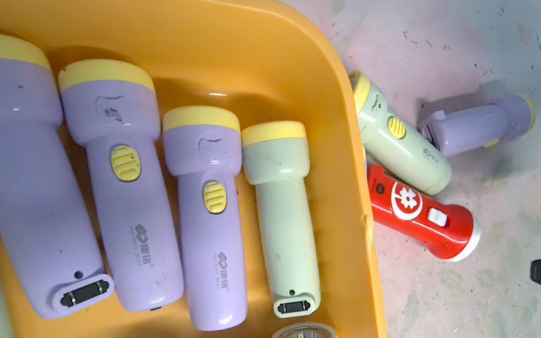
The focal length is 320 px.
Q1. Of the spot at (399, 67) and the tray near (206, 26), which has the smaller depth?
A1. tray near (206, 26)

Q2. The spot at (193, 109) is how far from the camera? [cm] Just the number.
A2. 19.5

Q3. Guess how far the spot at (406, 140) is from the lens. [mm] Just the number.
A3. 254

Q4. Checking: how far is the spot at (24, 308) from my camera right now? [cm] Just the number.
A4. 18.4

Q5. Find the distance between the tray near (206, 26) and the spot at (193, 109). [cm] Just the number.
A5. 4.0

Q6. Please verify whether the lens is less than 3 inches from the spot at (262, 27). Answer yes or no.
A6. No

